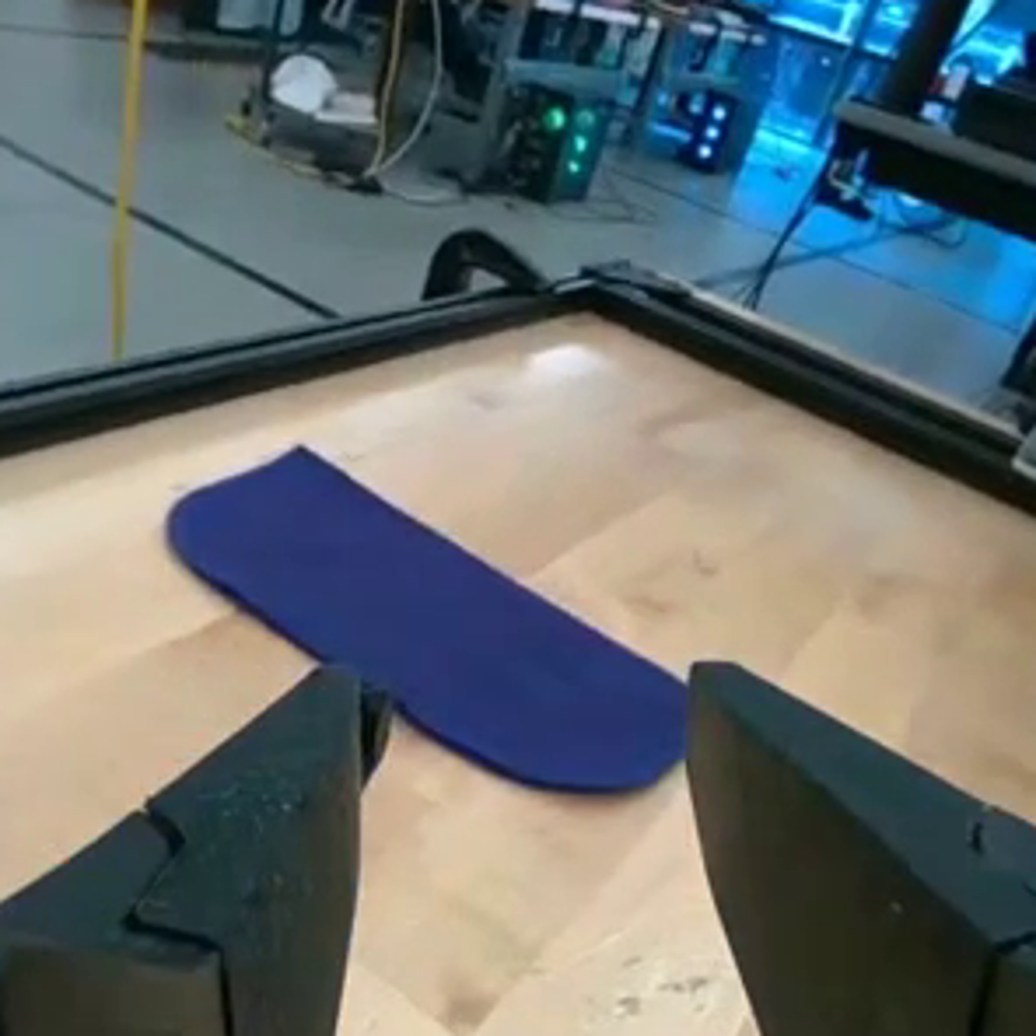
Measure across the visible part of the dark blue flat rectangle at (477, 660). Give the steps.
Physical size: about 19.1 cm
Edge pixels: (199, 489), (664, 775)
Apparent size = sqrt((664 - 199)^2 + (775 - 489)^2) = 546 px
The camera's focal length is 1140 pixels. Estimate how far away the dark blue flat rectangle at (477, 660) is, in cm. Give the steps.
Distance from the camera = focal length * physical size / apparent size = 1140 * 19.1 / 546 = 39.9 cm
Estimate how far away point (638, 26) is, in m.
4.779
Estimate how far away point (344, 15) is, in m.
4.861
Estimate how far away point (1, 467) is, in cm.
40.0
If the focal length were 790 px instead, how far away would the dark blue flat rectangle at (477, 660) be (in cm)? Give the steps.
Distance from the camera = focal length * physical size / apparent size = 790 * 19.1 / 546 = 27.6 cm
